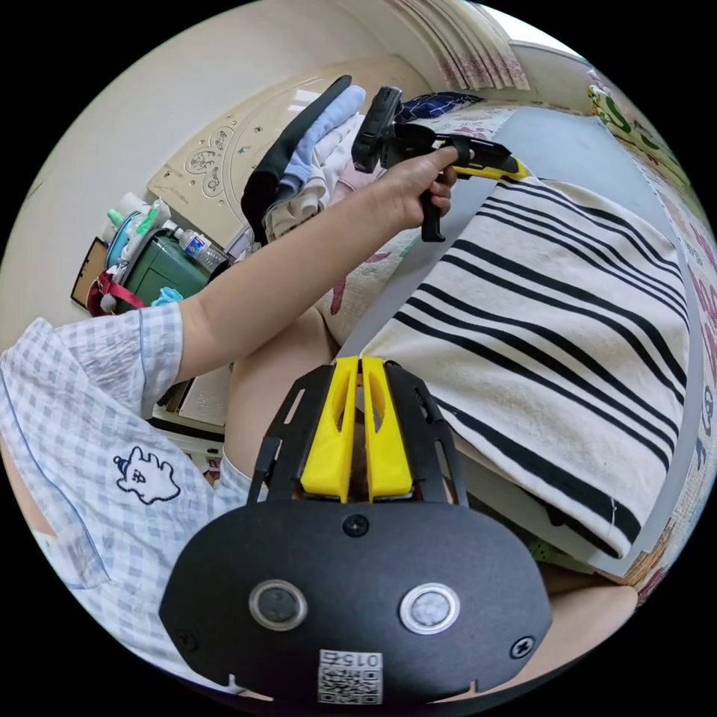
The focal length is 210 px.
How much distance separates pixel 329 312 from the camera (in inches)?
23.76

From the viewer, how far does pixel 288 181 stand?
406 mm

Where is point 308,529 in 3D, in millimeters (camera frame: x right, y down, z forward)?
(-14, 43, 45)

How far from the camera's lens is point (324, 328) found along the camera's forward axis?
598 millimetres

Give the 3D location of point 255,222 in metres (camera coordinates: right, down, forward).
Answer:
(-0.373, -0.508, 0.596)

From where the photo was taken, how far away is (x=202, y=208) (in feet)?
3.409

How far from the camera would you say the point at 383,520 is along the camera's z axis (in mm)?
47

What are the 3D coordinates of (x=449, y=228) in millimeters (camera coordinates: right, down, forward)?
(216, -334, 423)

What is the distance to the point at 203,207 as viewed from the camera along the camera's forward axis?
1037mm

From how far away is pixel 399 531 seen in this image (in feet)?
0.144

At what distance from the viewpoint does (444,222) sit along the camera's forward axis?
0.439m

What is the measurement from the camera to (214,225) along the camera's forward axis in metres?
1.171
